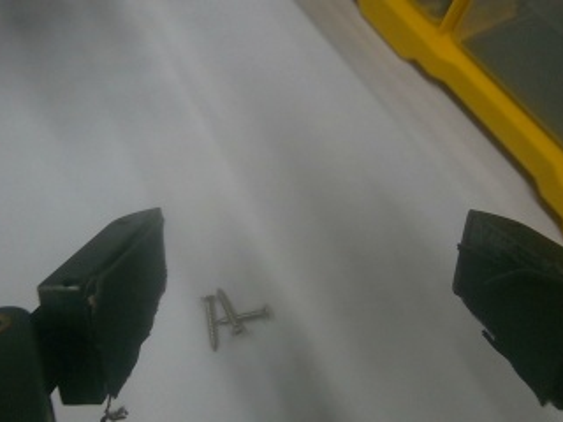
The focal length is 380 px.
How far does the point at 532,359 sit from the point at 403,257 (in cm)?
12.1

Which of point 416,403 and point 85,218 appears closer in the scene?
point 416,403

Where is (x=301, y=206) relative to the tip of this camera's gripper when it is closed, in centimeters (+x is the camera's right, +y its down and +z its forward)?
(0.4, -0.9, 8.9)

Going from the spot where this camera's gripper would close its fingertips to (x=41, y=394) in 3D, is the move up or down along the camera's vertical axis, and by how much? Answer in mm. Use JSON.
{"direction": "down", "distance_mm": 17}

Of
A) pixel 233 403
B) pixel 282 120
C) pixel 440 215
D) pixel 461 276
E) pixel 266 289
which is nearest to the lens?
pixel 461 276

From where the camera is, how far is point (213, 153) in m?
0.213

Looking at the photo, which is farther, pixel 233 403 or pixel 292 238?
pixel 292 238

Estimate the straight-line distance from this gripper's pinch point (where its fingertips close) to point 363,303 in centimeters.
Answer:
8.6

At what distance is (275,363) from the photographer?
0.169 m

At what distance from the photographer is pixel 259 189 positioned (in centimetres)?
20.5

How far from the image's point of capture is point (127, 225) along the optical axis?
84mm

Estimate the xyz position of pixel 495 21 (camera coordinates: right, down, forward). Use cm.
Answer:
(11.0, -9.8, 19.8)

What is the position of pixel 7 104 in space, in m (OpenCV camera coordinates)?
(-0.161, -0.063, 0.220)

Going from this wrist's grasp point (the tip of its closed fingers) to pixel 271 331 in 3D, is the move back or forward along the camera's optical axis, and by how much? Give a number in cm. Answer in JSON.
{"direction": "forward", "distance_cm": 6.2}

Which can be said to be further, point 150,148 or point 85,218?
point 150,148

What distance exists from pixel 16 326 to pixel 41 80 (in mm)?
223

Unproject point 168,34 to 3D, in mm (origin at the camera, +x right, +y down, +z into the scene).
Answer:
(-75, -117, 251)

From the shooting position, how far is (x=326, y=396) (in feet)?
0.541

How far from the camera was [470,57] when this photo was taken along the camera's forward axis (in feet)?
0.711

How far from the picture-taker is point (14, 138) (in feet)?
0.690

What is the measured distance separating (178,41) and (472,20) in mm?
176

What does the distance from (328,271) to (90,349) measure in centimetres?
13.6

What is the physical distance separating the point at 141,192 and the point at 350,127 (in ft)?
0.406

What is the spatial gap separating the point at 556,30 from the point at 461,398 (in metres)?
0.170

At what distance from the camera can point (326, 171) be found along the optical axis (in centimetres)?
21.2

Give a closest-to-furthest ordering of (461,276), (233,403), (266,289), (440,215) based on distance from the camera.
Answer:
(461,276)
(233,403)
(266,289)
(440,215)

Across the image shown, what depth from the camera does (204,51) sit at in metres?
0.245
